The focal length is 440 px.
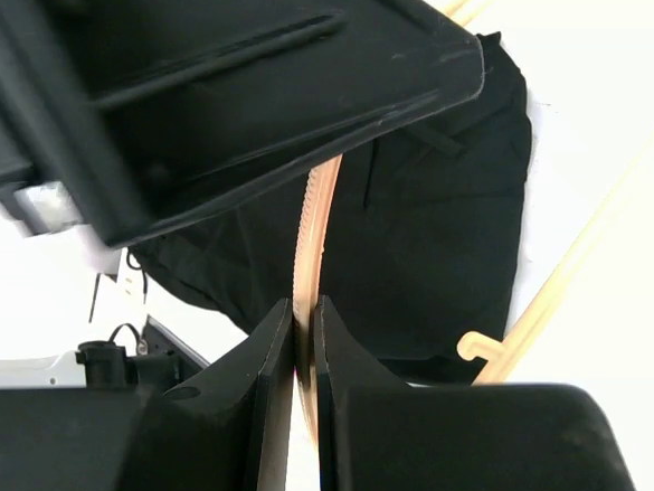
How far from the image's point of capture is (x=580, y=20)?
28.7cm

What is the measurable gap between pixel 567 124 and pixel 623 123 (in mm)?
31

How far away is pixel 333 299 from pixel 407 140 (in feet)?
0.462

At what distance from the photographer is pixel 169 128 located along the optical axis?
8.3 cm

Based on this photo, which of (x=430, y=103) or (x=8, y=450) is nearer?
(x=8, y=450)

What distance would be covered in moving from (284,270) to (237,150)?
34.0 centimetres

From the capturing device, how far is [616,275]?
262 mm

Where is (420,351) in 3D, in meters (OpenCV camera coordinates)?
(0.068, 0.077, 0.319)

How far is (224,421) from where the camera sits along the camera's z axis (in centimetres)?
5.3

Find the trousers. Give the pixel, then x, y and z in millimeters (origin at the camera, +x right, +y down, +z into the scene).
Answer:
[432, 234], at (75, -8, 317)

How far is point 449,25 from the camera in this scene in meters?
0.090

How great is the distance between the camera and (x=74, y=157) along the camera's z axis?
68 mm

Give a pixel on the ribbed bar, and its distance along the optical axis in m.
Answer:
(310, 218), 0.118 m

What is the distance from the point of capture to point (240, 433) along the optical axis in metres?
0.062

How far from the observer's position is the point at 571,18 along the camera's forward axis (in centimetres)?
29.0

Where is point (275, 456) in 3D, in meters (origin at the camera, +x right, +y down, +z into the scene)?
(-0.012, 0.048, 0.099)

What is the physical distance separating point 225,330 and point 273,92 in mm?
465

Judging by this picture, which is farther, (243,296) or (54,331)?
(54,331)

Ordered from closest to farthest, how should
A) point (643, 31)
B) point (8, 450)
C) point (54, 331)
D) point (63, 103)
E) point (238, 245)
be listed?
point (8, 450), point (63, 103), point (643, 31), point (238, 245), point (54, 331)
